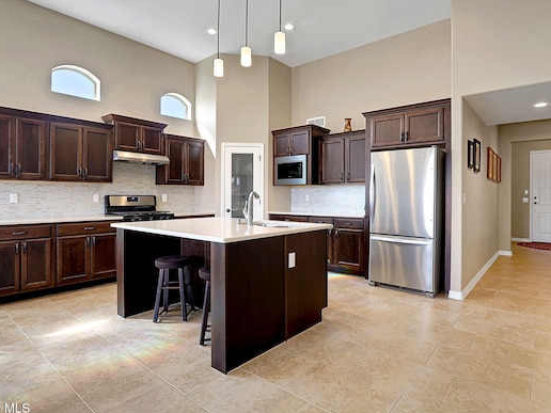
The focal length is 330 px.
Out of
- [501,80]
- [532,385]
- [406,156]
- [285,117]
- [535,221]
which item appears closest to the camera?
[532,385]

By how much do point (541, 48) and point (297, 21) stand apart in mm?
2987

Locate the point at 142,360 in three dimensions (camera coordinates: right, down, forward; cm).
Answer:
(-95, 110, 249)

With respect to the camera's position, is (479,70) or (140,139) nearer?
(479,70)

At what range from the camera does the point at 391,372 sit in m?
2.22

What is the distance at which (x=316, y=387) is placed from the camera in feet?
6.81

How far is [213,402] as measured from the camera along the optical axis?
6.45 ft

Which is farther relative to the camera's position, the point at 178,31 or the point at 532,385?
the point at 178,31

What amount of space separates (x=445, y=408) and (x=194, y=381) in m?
1.51

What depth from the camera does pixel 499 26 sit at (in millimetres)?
3356

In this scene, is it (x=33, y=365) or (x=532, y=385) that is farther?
(x=33, y=365)

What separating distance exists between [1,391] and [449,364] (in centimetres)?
288

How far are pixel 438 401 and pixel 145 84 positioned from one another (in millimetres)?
5648

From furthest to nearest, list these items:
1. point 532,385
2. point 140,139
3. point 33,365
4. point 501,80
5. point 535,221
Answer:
point 535,221, point 140,139, point 501,80, point 33,365, point 532,385

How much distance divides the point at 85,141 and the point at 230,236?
10.8ft

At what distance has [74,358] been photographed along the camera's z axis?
254 centimetres

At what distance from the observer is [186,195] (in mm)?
6064

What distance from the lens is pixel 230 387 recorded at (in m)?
2.11

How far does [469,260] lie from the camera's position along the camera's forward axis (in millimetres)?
4081

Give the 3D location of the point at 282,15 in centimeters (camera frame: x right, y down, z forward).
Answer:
(11, -261, 453)

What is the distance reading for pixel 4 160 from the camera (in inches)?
156

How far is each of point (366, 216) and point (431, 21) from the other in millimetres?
2876

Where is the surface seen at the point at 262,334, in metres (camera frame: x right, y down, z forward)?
(-0.09, 0.96, 2.55)
